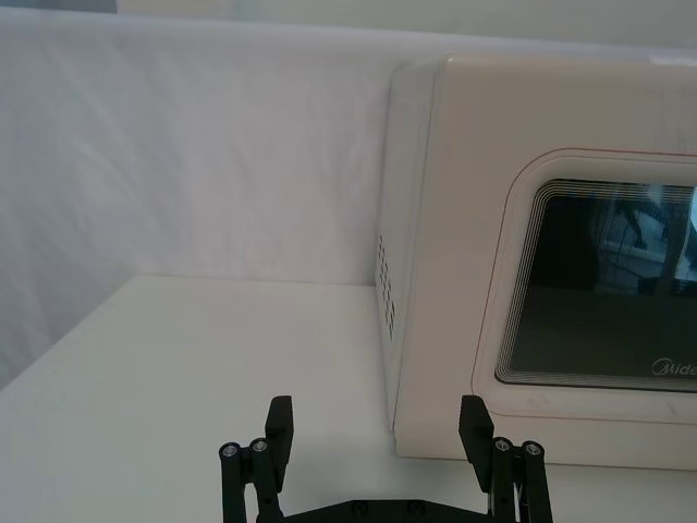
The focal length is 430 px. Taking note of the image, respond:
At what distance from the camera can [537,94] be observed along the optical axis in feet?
0.625

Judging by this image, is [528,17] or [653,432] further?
[528,17]

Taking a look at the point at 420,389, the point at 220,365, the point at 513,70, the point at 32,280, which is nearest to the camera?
the point at 513,70

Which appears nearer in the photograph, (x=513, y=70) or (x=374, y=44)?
(x=513, y=70)

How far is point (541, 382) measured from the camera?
0.259 metres

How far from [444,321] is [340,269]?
32.8 cm

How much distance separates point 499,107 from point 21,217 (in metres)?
0.555

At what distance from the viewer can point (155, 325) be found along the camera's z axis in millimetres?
441

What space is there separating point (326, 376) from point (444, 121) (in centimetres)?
26.4

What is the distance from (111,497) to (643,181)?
1.141 ft

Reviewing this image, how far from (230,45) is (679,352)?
464 millimetres

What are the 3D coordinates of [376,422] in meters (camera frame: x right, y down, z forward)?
(0.019, 0.126, 0.338)

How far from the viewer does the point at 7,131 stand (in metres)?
0.468

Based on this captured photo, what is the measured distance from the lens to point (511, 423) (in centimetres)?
26.6

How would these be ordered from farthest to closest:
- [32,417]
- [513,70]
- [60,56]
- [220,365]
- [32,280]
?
[32,280], [60,56], [220,365], [32,417], [513,70]

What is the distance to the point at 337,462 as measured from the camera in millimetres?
300

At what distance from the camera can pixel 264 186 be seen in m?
0.510

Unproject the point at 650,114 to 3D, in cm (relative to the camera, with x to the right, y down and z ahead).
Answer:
(13.5, -6.6, 19.3)

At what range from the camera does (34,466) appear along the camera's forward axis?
0.913 ft

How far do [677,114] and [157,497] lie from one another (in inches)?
13.80

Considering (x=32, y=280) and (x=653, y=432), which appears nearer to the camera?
(x=653, y=432)

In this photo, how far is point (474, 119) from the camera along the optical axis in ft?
0.640

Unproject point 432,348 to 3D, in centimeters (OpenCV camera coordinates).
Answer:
(4.5, 4.9, 24.4)
